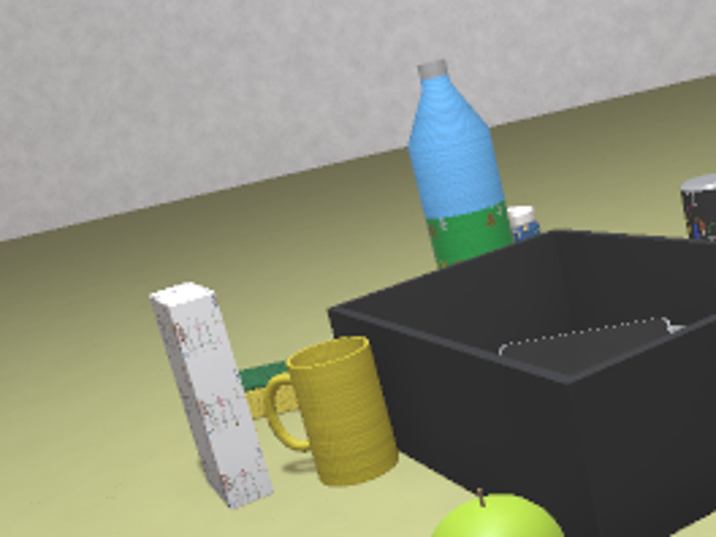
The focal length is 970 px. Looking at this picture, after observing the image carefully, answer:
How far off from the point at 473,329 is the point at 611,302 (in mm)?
136

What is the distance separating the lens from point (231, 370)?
79.8 centimetres

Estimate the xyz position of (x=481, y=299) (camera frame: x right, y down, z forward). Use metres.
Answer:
(0.121, 0.031, 0.949)

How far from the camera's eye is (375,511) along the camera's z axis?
734mm

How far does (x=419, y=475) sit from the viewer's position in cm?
77.6

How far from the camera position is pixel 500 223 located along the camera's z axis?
1013 millimetres

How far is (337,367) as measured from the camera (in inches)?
30.46

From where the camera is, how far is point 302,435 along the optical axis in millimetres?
941

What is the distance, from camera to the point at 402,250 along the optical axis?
1751 mm

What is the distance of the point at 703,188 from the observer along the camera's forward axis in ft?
3.485

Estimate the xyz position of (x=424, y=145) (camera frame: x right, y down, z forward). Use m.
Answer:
(0.068, -0.126, 0.996)

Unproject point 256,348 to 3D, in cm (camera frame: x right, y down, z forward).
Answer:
(-13.6, 10.8, 132.4)

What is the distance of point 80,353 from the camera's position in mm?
1585
